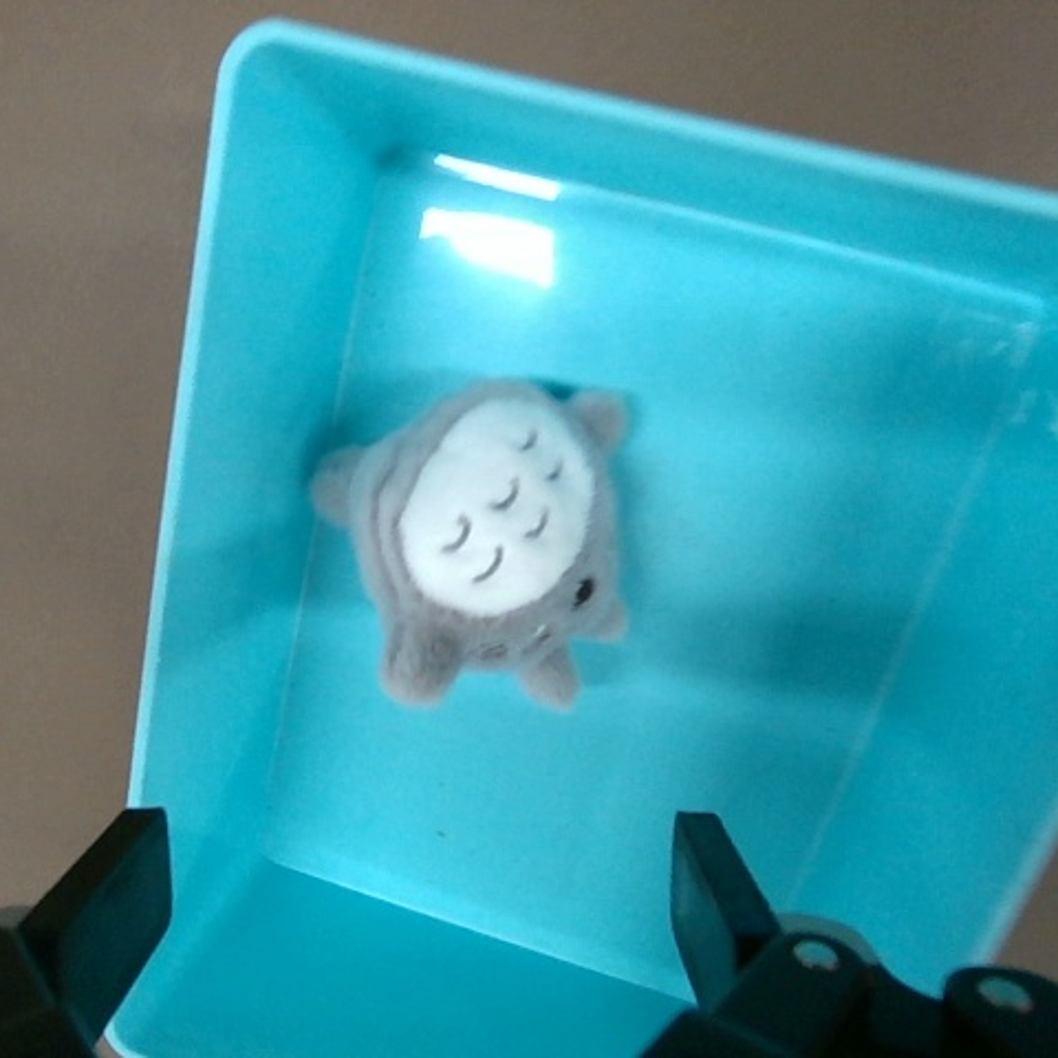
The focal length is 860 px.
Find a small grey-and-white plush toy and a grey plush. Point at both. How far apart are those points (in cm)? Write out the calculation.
Small grey-and-white plush toy: at (479, 508), depth ≈ 25.0 cm
Grey plush: at (362, 490), depth ≈ 26.3 cm
Offset across the image ≈ 3.6 cm
Depth offset = 26.3 - 25.0 = 1.3 cm
Distance = sqrt(offset across the image^2 + depth offset^2) = sqrt(3.6^2 + 1.3^2) = 3.8 cm
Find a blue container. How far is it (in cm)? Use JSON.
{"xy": [895, 373], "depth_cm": 27.8}
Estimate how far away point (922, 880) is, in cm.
25.6
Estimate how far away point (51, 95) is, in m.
0.301
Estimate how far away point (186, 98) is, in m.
0.293
